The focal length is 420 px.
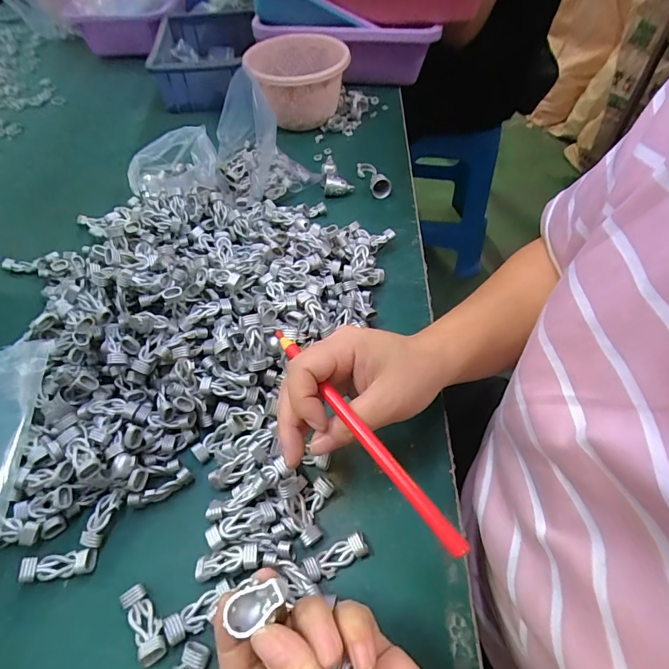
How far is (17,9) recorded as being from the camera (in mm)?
876

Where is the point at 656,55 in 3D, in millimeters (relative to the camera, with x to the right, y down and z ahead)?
(928, -803, 1202)

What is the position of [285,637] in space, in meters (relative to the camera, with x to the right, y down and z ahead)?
(-0.022, 0.134, 0.185)

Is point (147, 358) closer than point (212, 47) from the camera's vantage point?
Yes

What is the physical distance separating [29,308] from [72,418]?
0.618 feet

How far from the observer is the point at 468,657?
250mm

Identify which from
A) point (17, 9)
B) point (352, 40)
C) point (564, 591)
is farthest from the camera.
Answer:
point (17, 9)

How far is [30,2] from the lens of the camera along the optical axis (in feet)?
2.86

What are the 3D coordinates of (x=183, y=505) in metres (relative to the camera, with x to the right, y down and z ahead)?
(-0.110, 0.125, 0.305)

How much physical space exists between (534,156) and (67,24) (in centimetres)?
154.8

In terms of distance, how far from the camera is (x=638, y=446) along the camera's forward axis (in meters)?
0.20

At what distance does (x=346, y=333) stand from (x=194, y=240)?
0.795 feet

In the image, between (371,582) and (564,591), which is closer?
(564,591)

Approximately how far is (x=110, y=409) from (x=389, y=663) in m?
0.25

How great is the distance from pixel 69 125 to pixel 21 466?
62.0 centimetres

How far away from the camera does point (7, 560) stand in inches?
11.08

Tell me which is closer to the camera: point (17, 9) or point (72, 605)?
point (72, 605)

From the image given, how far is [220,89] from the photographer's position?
0.64 m

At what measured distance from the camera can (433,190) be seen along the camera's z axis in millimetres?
1460

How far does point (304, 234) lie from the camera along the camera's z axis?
0.42 m

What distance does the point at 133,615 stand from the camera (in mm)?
262

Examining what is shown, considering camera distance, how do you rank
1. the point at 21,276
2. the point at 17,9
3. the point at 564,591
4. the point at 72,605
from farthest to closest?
the point at 17,9
the point at 21,276
the point at 72,605
the point at 564,591

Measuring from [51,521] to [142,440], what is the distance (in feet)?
0.26
